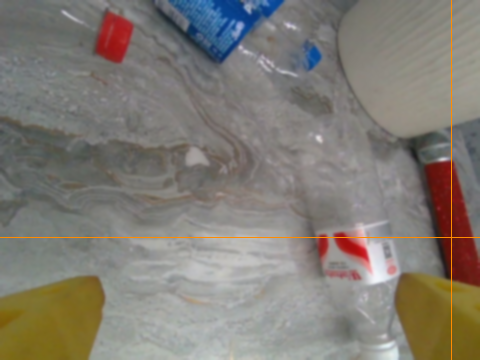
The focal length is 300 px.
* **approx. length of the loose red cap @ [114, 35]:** 3.0 centimeters
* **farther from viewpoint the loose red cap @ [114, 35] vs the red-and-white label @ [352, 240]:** the red-and-white label
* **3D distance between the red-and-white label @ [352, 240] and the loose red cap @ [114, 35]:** 23.6 centimeters
